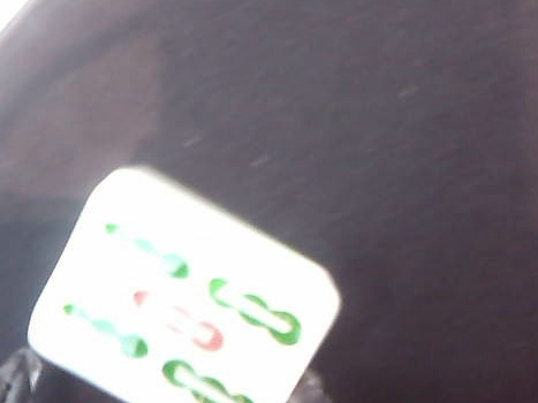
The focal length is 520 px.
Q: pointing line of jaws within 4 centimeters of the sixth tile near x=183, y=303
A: yes
